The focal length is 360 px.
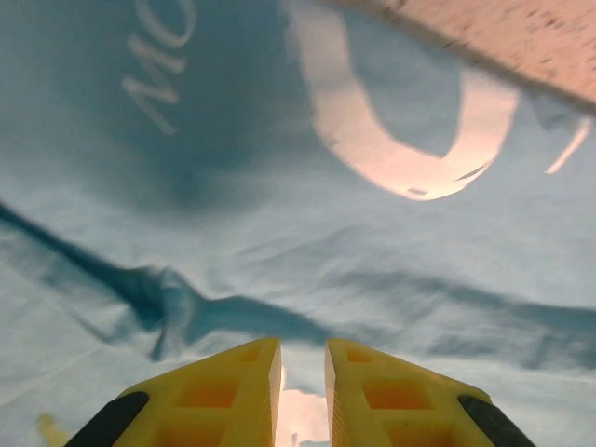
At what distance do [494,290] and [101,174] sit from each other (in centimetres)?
18.2

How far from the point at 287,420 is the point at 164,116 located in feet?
0.521

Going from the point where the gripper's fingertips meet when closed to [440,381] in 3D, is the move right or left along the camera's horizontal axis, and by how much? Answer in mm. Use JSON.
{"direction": "right", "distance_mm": 26}

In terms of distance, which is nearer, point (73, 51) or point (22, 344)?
point (73, 51)

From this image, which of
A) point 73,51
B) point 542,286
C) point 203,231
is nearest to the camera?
point 73,51

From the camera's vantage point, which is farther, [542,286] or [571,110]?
[542,286]

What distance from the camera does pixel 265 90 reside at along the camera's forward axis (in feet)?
0.404

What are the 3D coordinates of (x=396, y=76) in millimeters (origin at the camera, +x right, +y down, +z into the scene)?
(36, -54, 132)

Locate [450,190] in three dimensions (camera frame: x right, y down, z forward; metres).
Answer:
(0.065, -0.014, 0.154)

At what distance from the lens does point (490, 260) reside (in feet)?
0.566

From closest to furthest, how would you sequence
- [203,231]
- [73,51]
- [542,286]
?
[73,51] < [203,231] < [542,286]

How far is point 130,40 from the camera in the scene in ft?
0.347

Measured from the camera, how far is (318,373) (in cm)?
17.9

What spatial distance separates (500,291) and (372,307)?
0.068 metres

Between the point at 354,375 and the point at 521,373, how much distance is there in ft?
0.632

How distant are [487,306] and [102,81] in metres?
0.193

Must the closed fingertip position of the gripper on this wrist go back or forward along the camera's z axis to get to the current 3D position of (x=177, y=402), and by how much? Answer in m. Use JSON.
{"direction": "back", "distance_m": 0.031}

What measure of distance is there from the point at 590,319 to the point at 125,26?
0.258 m

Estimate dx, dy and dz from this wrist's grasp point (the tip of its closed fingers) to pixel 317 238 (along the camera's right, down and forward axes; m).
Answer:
(0.007, -0.028, 0.058)

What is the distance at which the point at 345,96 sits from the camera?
0.132 meters

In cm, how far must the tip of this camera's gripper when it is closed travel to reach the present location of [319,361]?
9.0

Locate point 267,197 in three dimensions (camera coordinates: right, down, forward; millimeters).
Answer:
(-12, -10, 140)

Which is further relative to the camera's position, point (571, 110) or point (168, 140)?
point (571, 110)

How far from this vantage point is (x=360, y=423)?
0.056 meters

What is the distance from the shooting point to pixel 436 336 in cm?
18.5

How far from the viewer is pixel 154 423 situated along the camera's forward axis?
0.055m

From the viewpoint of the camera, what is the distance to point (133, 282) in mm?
138
